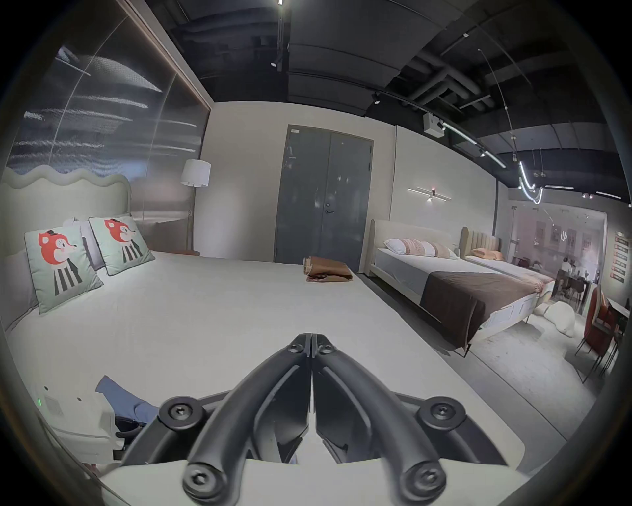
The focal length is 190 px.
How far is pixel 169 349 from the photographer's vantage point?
34.5 centimetres

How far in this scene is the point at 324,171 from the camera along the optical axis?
2764 mm

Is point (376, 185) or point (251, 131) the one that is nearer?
point (251, 131)

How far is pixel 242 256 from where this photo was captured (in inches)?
111.14

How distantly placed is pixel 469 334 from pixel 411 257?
57.32 inches

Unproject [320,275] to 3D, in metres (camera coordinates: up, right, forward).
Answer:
(-0.120, 0.023, 1.058)

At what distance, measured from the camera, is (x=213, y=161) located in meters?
2.449

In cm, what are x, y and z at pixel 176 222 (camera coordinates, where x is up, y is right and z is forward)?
(42.8, -190.1, 206.6)

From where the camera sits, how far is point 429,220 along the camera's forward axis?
318.6cm

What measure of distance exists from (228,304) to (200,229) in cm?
254.8

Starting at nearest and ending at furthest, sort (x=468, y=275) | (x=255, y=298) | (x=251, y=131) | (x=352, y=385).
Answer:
(x=352, y=385), (x=255, y=298), (x=468, y=275), (x=251, y=131)

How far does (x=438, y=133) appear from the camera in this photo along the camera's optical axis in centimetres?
269.6

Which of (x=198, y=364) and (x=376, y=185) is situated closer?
(x=198, y=364)

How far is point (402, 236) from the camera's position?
291.2 centimetres

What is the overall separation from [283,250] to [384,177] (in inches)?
82.40

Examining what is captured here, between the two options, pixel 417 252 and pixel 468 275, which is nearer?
pixel 468 275

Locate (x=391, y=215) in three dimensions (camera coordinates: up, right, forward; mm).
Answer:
(670, 1310, 3061)

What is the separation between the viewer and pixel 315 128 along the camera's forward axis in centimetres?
257.9

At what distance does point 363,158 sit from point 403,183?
858mm

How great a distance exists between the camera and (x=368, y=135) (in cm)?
270.7

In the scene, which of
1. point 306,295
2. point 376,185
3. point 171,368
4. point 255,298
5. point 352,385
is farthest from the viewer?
point 376,185

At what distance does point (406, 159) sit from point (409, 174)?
289 mm

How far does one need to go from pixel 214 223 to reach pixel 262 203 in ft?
2.725
